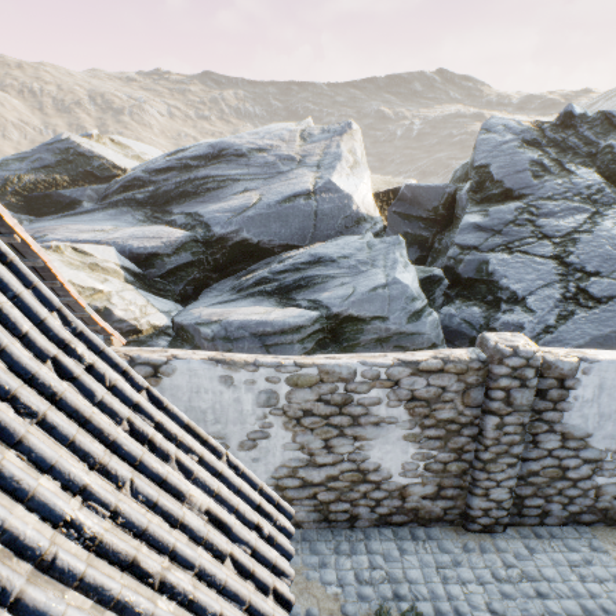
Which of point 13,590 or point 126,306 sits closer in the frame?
point 13,590

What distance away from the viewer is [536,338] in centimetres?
929

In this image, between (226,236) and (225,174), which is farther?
(225,174)

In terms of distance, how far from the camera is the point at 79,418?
2533 millimetres

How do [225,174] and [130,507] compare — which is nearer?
[130,507]

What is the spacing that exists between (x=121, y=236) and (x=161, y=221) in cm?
322

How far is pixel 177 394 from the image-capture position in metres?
6.34

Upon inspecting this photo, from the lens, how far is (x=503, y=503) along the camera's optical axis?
7.00m

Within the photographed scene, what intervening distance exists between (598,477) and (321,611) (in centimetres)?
477

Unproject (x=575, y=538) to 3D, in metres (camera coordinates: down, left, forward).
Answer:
(3.69, -4.28, 7.13)

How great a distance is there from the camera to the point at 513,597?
6.15 meters

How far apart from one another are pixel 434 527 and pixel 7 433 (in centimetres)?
693

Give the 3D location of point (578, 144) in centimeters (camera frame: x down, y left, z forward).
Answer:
(-526, -864, 1418)

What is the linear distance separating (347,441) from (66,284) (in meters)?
4.41

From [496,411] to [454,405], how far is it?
60 cm

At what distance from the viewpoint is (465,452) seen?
22.3ft

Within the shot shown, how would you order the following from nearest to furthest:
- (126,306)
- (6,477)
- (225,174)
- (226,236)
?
(6,477) < (126,306) < (226,236) < (225,174)

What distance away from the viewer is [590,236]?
10.7 meters

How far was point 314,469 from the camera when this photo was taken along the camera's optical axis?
22.4 feet

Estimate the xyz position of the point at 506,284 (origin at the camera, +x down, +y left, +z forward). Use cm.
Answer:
(-58, -481, 1075)

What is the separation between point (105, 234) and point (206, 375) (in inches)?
419

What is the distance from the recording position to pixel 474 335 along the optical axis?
34.9 feet

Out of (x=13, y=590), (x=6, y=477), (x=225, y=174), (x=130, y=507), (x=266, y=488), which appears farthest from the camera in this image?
(x=225, y=174)
